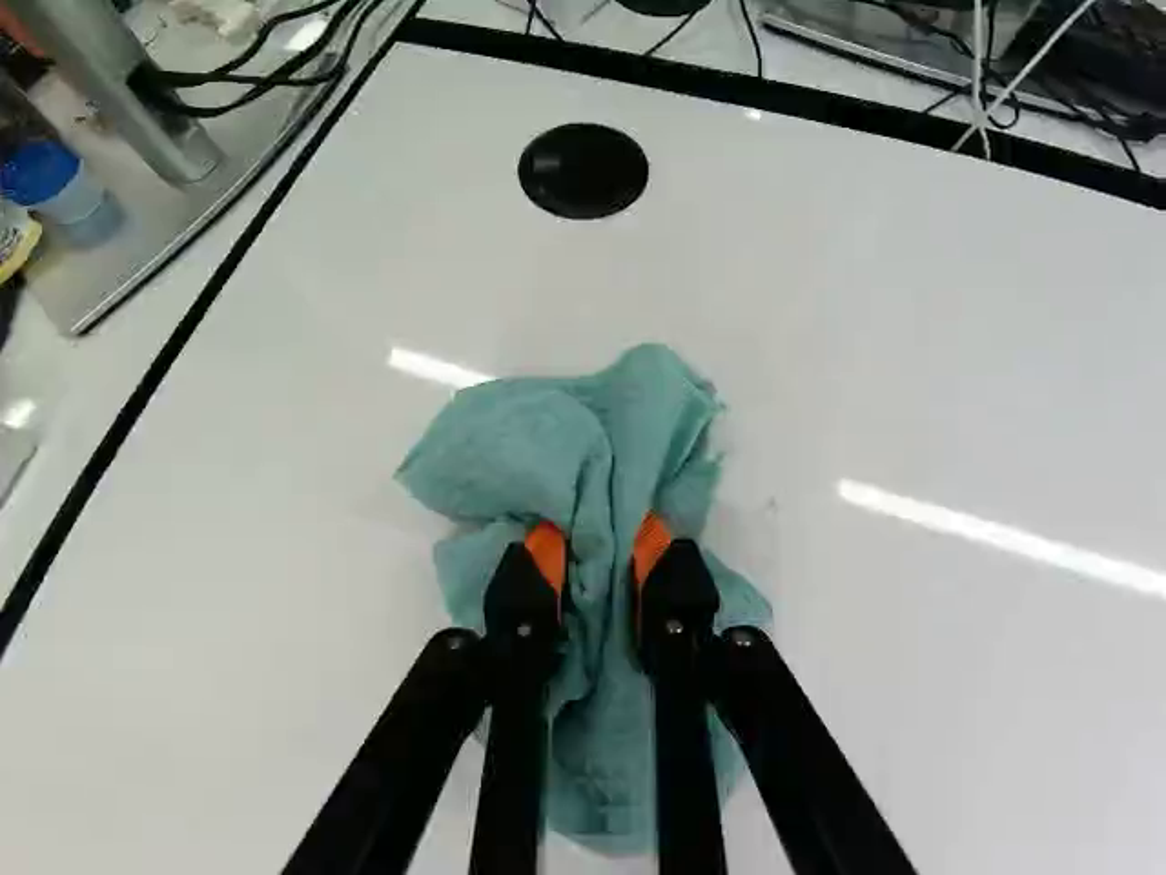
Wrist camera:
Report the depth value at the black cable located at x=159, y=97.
28.2 cm.
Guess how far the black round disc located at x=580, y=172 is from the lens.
28.6 cm.
